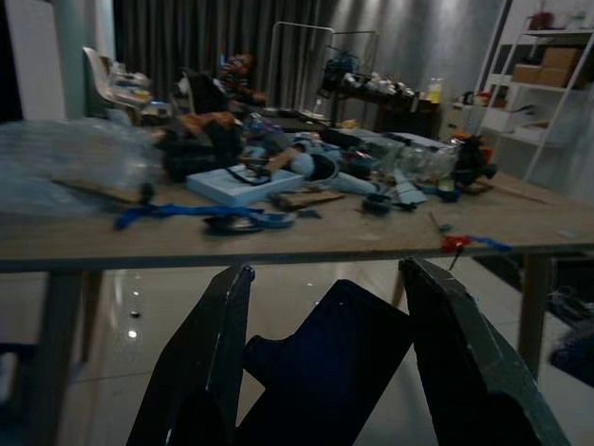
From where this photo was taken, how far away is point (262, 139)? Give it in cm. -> It's about 79.5 cm away.
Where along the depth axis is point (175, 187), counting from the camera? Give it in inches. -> Close to 22.7 in.
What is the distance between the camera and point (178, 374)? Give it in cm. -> Depth: 6.9 cm.
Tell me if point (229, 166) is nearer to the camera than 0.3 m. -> no
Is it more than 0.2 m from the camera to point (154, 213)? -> yes
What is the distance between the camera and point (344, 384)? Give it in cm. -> That's 9.4 cm.
